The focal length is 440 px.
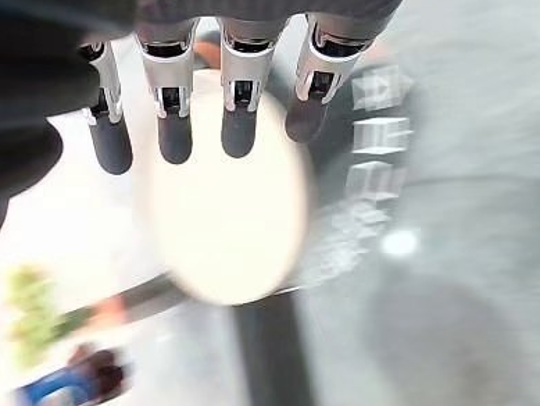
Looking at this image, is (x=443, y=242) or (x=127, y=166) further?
(x=443, y=242)

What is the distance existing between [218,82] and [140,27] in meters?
0.261

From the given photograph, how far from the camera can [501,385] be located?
0.649 metres

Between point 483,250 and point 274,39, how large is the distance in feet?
1.988

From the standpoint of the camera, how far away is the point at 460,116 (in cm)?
66.0

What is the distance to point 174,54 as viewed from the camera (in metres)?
0.130

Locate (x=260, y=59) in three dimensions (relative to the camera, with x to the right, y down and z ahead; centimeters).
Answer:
(-0.3, -4.1, 13.5)

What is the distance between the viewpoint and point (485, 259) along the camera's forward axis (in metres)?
0.652

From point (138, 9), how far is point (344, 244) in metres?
0.276

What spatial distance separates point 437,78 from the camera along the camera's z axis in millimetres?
673

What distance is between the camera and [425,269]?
70.0 centimetres

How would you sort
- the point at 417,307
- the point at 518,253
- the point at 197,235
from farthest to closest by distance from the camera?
the point at 417,307 > the point at 518,253 > the point at 197,235

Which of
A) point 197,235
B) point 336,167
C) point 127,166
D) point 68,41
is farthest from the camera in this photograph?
point 197,235

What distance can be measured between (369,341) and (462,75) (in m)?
0.417

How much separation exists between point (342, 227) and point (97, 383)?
376 millimetres

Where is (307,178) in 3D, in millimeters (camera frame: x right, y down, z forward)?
(25, -16, 315)

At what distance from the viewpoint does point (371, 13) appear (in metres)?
0.095

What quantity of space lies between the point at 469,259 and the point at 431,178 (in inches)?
4.88

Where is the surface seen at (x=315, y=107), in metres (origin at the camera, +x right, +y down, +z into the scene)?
(0.014, -0.030, 0.151)

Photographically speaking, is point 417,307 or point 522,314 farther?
point 417,307

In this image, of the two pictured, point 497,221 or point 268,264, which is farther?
point 497,221

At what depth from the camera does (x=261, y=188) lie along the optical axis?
34.6 centimetres

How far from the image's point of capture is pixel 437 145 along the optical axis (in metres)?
0.678
